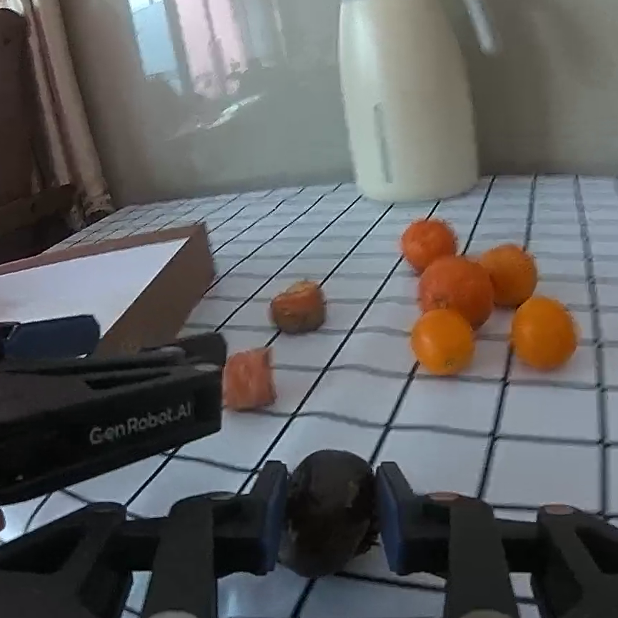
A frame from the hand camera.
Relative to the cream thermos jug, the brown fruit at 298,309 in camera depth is closer.
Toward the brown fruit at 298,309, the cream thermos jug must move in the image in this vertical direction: down.
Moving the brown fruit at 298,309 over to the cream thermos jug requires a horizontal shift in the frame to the right.
